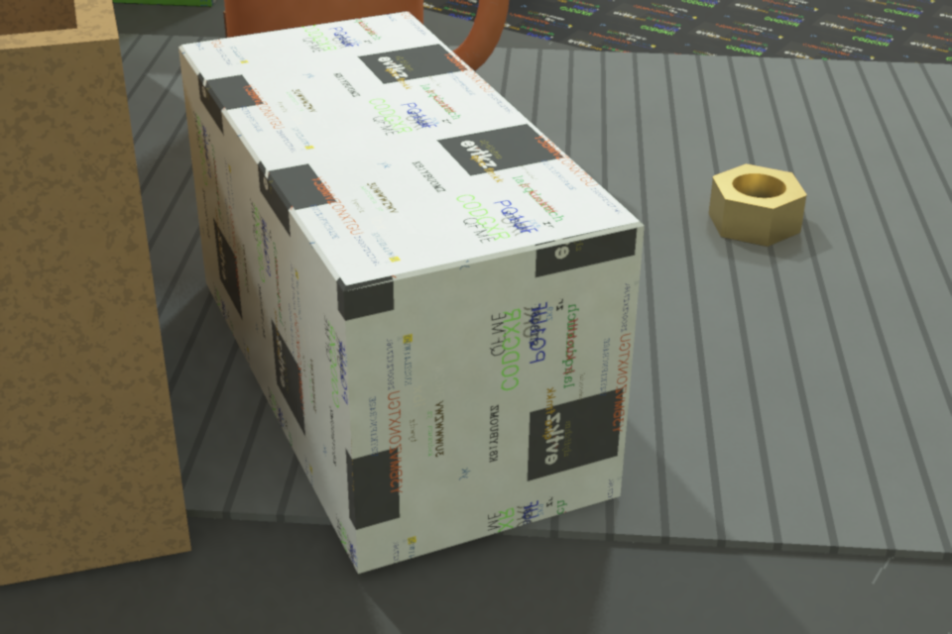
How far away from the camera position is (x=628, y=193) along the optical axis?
44.5 centimetres

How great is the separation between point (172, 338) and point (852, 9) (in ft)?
8.062

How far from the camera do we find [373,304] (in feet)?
0.852

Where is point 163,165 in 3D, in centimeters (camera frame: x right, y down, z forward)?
(-10.6, -5.1, 45.8)

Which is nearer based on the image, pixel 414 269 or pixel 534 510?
pixel 414 269

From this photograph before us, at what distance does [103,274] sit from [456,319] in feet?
0.225

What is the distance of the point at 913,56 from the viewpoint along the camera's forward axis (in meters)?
2.417

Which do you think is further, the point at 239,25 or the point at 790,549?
the point at 239,25

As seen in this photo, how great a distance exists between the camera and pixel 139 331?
26.8cm

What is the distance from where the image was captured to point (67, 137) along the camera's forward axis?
0.243m

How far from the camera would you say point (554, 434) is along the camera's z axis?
298 mm

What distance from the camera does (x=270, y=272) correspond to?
311mm

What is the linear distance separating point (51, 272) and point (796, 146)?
297 mm

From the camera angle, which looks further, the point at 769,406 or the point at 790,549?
the point at 769,406

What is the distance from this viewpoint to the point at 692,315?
1.260 ft

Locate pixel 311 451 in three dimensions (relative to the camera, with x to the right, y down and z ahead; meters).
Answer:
(-0.038, 0.031, 0.311)

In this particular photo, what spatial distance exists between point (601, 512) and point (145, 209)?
19.6cm

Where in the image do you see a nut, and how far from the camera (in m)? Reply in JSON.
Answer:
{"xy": [757, 205], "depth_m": 0.411}
